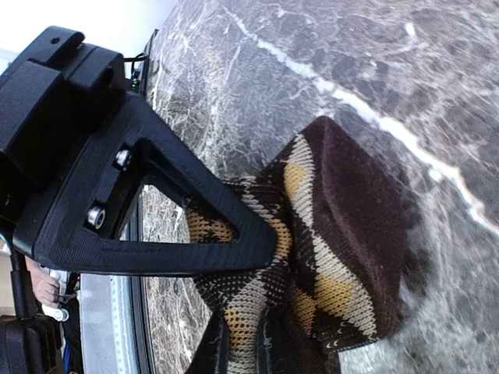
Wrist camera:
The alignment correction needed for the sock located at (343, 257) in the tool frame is 3.0cm right and 3.6cm up.
